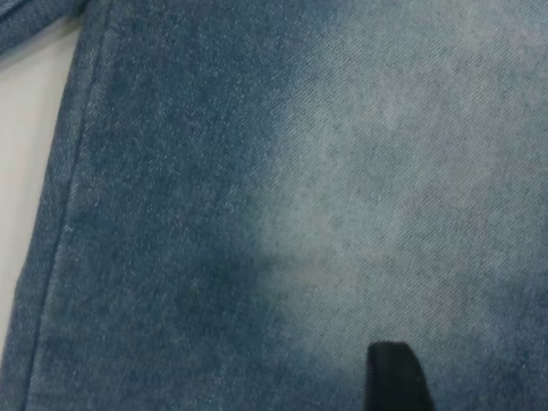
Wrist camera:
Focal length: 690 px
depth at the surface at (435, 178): 24.2 centimeters
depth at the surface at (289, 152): 24.1 centimeters
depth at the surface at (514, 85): 24.8 centimeters
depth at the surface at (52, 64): 25.5 centimeters
